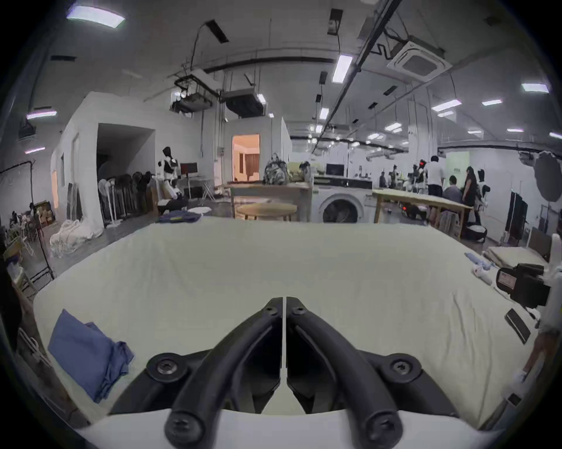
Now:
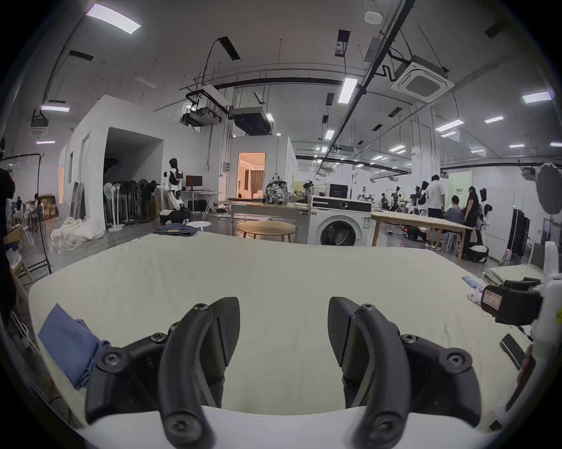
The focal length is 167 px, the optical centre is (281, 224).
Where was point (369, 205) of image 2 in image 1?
[369, 183]
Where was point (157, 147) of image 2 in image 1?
[148, 138]
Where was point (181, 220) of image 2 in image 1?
[180, 208]
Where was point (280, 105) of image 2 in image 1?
[272, 86]
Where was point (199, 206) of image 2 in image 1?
[195, 193]
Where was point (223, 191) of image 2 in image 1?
[219, 175]
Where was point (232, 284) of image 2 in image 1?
[244, 269]
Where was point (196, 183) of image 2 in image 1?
[191, 170]
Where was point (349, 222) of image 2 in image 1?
[351, 200]
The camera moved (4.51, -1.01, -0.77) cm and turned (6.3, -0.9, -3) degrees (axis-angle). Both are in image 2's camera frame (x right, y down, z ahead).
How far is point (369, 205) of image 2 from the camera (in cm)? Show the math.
In image 1: (369, 183)
Lens distortion: too large to triangulate
Estimated depth ≈ 143.7 cm
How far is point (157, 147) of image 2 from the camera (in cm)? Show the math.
In image 1: (148, 138)
Lens distortion: too large to triangulate
Estimated depth ≈ 378.7 cm
